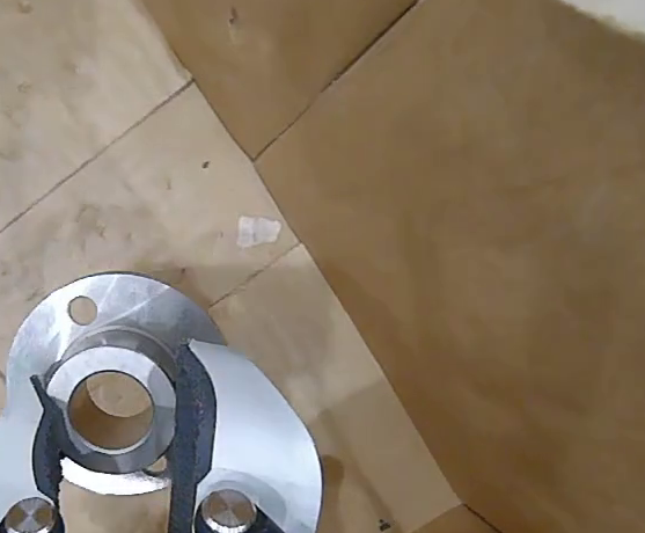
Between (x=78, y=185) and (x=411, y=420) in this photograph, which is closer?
(x=78, y=185)

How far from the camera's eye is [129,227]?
0.180 metres

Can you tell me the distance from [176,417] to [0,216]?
0.105 metres

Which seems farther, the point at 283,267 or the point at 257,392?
the point at 283,267

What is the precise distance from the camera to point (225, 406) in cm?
9.6

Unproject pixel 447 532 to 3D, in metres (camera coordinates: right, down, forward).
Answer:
(0.045, 0.097, 0.205)

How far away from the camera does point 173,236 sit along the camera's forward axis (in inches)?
7.22

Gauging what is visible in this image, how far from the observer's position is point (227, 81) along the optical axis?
158 mm

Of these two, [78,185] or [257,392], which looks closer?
[257,392]

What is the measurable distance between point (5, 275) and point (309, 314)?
10.4 cm

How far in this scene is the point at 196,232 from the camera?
0.609 ft

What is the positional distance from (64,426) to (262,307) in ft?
0.303

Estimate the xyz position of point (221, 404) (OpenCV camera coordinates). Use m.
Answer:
(-0.019, 0.025, 0.096)

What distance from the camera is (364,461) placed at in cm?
20.3

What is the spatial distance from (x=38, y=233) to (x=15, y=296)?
2.3 cm

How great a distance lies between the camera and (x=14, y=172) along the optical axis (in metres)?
0.169

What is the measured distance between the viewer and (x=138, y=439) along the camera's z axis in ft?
0.379

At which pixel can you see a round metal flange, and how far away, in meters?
(133,312), 0.119 meters
